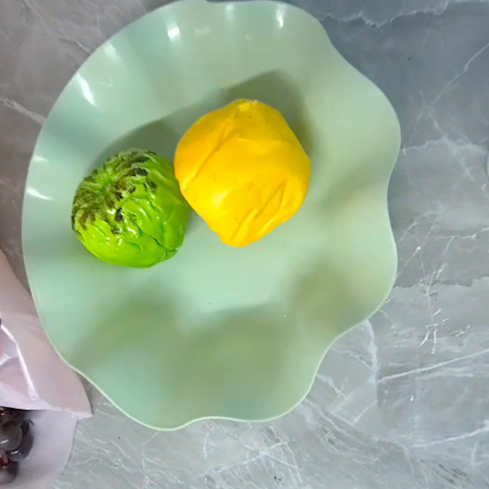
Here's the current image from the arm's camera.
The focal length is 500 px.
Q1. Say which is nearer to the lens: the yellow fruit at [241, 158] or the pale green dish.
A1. The yellow fruit.

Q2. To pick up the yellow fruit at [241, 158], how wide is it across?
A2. Approximately 0.066 meters.

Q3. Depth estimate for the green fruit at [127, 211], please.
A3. Approximately 0.283 meters.

